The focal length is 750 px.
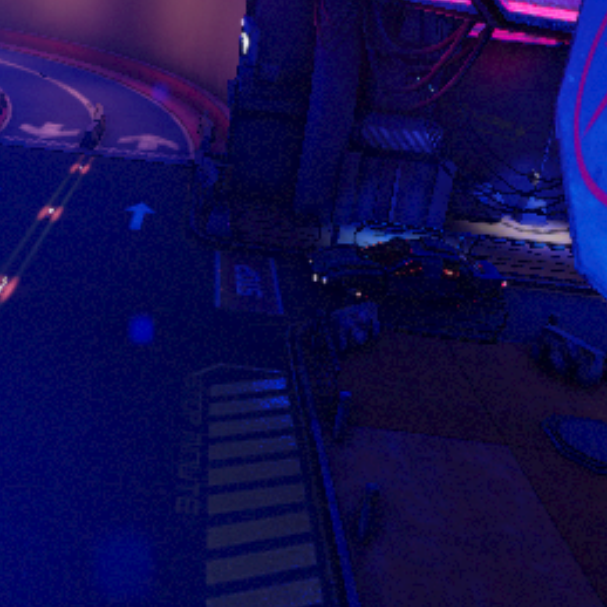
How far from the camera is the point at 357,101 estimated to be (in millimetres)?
29106

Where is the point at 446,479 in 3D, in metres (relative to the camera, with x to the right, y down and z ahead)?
(2.48, 3.15, 15.47)

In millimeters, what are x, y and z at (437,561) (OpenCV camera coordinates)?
(1959, 3999, 13412)

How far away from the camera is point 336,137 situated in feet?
88.5

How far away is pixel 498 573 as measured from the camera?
1350 cm

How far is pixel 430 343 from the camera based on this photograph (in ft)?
67.8

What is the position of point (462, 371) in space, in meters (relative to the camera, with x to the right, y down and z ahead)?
(3.62, 1.48, 19.59)

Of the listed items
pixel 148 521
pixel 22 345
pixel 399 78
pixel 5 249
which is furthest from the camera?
pixel 399 78

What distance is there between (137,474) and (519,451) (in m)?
7.82

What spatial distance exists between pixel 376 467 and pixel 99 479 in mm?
5227

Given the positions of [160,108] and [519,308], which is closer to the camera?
[519,308]

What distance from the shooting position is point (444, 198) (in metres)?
28.5

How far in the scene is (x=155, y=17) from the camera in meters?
50.2

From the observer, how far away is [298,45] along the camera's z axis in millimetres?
28166

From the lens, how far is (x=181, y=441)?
1501 cm

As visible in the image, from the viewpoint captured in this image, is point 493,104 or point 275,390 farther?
point 493,104

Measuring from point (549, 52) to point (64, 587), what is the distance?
27.0 m

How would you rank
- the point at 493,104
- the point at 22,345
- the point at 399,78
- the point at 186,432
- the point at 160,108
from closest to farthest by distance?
the point at 186,432, the point at 22,345, the point at 399,78, the point at 493,104, the point at 160,108

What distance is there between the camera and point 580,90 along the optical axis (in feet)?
14.7

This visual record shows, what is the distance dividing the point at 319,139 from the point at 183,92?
2256 centimetres

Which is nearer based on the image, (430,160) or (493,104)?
(430,160)

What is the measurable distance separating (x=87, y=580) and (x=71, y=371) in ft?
19.1

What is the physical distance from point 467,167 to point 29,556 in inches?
986
